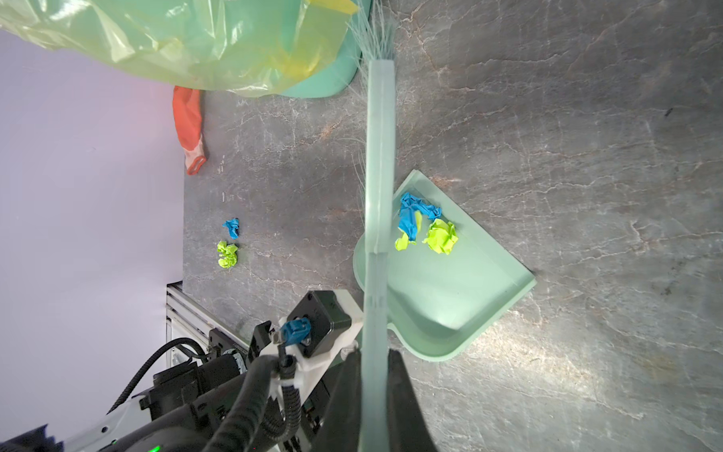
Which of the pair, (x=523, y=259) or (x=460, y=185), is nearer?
(x=523, y=259)

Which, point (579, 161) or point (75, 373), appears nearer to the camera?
point (579, 161)

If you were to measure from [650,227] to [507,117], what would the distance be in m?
0.127

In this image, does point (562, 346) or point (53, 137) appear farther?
point (53, 137)

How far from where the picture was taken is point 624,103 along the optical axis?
183 mm

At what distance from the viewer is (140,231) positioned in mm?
628

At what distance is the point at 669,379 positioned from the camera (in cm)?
18.3

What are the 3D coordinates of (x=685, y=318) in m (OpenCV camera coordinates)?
(0.220, 0.059, 0.176)

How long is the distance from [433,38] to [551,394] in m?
0.323

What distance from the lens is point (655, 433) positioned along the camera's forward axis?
190mm

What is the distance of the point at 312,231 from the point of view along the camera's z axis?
379 millimetres

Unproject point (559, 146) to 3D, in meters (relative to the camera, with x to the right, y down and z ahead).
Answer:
(0.160, -0.060, 0.208)

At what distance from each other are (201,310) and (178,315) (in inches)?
4.74

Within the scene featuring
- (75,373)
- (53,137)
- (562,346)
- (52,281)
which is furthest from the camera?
(75,373)

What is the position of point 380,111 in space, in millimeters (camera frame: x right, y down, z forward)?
(7, -37, 90)

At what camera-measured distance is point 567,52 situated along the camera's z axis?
0.199 meters

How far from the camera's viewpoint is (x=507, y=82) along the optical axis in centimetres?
22.5

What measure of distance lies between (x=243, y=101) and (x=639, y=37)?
490mm

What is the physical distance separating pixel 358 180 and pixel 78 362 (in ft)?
2.343

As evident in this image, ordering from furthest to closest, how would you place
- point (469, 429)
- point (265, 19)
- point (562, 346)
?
point (469, 429) > point (562, 346) > point (265, 19)

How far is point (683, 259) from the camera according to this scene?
0.569 feet

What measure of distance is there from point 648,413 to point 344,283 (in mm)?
285

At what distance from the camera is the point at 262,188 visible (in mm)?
440
